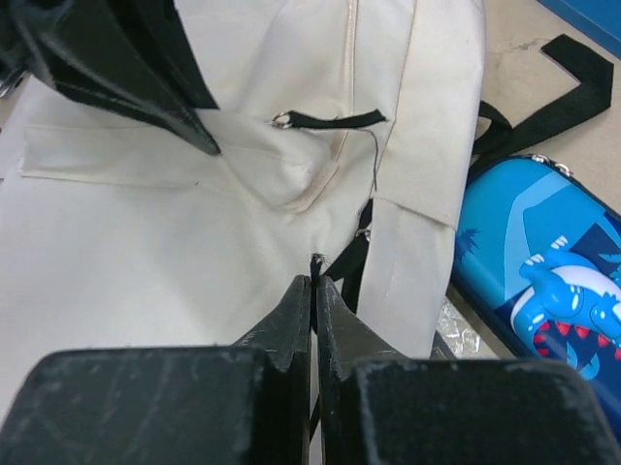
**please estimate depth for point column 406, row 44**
22.8 centimetres

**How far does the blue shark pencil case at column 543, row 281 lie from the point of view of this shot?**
21.0 centimetres

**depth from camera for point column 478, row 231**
22.6 centimetres

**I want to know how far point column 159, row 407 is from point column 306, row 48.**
24.3 centimetres

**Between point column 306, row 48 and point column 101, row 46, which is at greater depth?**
point column 306, row 48

